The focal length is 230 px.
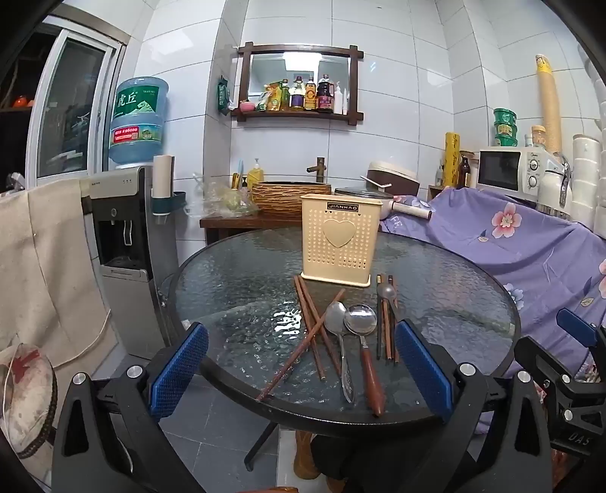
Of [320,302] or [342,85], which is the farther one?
[342,85]

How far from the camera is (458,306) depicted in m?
0.352

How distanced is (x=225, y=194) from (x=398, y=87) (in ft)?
4.191

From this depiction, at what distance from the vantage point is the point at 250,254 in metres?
0.574

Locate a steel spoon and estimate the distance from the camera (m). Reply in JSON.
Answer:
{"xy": [335, 322], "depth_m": 0.300}

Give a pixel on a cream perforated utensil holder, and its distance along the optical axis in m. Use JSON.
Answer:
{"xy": [337, 242], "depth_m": 0.408}

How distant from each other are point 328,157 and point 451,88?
1136 millimetres

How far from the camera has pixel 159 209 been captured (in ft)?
2.537

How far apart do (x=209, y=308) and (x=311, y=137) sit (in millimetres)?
1230

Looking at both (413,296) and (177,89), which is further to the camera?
(177,89)

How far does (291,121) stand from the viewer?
48.37 inches

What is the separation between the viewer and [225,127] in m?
1.133

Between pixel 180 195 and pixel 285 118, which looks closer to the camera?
pixel 180 195

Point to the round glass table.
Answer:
[235, 281]

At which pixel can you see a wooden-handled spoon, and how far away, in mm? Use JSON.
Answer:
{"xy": [362, 326], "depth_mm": 289}

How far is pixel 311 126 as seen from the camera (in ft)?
4.074

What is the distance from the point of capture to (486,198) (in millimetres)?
828

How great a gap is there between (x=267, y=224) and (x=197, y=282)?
22.83 inches

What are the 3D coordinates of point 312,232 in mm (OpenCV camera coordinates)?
(18, -40, 415)

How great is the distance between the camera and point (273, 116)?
1.201 m

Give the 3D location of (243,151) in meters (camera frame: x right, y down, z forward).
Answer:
(-0.356, -0.626, 1.286)

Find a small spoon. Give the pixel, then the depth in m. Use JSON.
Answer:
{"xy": [385, 294], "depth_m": 0.369}

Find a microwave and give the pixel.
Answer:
(508, 172)
